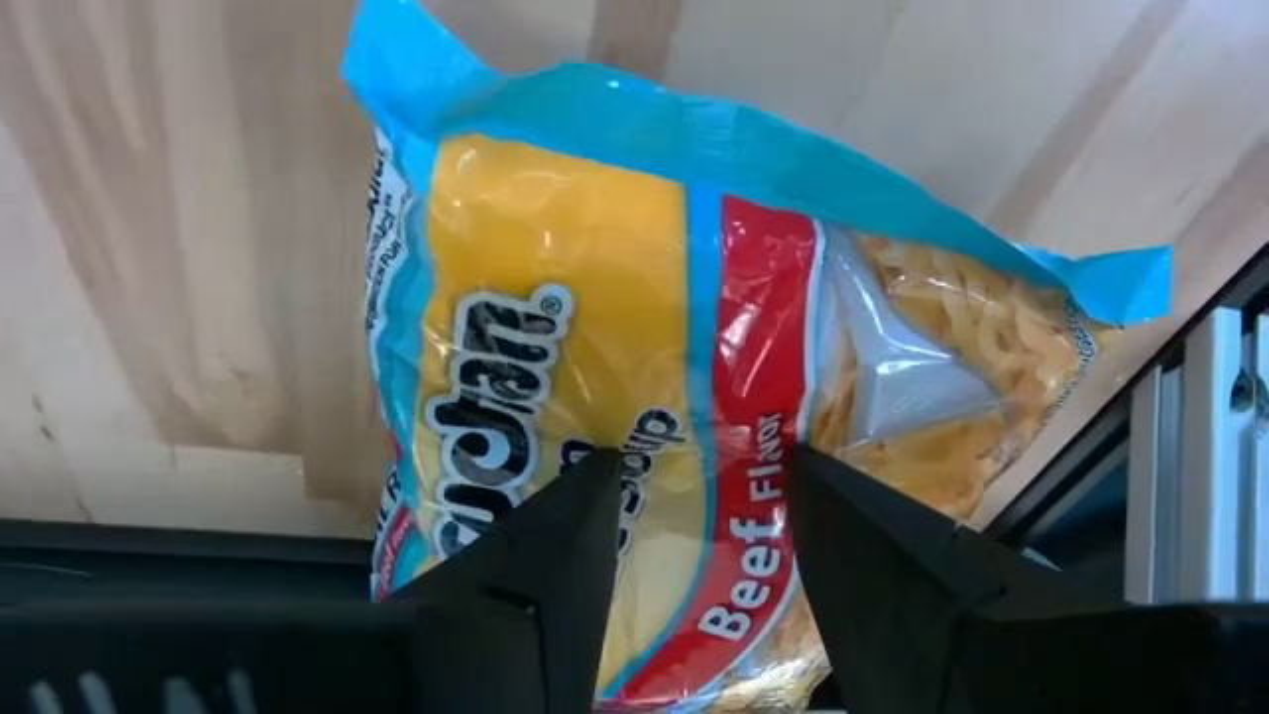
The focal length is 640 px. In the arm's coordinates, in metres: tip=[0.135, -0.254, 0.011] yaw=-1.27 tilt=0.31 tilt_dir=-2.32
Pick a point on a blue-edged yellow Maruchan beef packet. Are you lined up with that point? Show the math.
Blue-edged yellow Maruchan beef packet: at (675, 377)
Where the gripper would land: (699, 474)
Gap right in the picture ≈ -0.006 m
Gap up in the picture ≈ 0.025 m
Picture right, in the arm's axes = (cos(yaw), sin(yaw)) = (cos(-1.27), sin(-1.27)) = (0.296, -0.955)
Picture up, in the arm's axes = (-sin(yaw), cos(yaw)) = (0.955, 0.296)
Move = gap right × picture right + gap up × picture up = -0.006 × (0.296, -0.955) + 0.025 × (0.955, 0.296) = (0.022, 0.013) m
New position = tip + move = (0.135, -0.254) + (0.022, 0.013) = (0.157, -0.241) m
Length of the move = √(0.022² + 0.013²) = 0.026 m
Lined up (within 0.02 m)? 0.026 ≥ 0.02, so no
